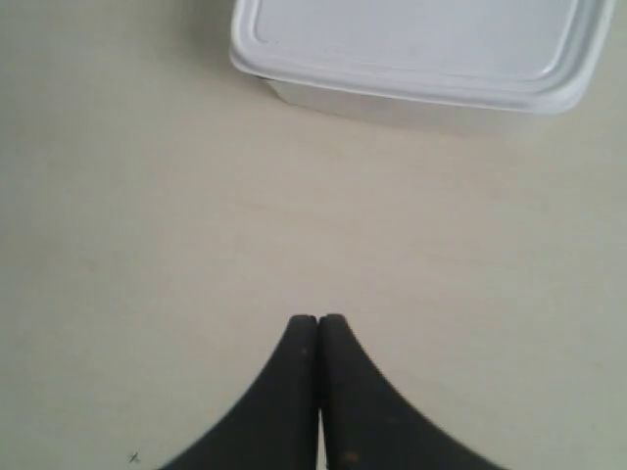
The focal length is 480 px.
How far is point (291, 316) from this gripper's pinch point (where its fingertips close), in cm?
18.8

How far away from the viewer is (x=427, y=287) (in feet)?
0.94

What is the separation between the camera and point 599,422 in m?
0.25

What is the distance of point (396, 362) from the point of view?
0.28 meters

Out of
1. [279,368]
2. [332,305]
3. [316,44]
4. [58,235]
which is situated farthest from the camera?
[58,235]

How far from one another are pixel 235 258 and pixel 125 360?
10.4 cm

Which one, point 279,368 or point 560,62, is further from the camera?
point 560,62

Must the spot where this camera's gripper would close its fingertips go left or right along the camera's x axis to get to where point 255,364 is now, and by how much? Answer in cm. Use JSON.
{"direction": "left", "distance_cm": 3.8}

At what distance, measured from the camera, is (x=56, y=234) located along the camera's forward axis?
1.199 ft

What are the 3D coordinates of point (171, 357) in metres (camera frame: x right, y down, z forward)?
(-0.093, 0.094, 0.323)

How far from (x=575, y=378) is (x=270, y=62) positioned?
237mm

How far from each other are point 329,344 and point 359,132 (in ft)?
0.76

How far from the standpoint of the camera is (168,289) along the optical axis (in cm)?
33.2

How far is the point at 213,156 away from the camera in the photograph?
34.2 cm

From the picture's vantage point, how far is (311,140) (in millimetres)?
323

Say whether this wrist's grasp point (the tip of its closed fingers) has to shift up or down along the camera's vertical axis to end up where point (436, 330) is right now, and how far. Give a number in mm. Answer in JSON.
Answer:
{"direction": "down", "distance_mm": 33}

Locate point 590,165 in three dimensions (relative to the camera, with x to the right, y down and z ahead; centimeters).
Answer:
(15.6, -2.8, 27.4)

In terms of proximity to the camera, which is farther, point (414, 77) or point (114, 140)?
point (114, 140)

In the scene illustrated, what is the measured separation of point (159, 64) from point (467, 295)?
0.28 m

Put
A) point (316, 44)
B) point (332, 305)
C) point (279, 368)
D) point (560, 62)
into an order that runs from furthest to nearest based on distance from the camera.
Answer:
point (332, 305) > point (316, 44) > point (560, 62) > point (279, 368)

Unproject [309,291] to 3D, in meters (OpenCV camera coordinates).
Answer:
(-0.002, 0.048, 0.305)

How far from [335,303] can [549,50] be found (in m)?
0.18

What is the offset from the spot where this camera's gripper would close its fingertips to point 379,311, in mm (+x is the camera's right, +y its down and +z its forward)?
(39, 24, 171)

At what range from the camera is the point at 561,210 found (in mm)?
274

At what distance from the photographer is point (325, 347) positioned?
9.8cm

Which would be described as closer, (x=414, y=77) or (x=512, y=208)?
(x=414, y=77)

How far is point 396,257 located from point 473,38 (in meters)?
0.13
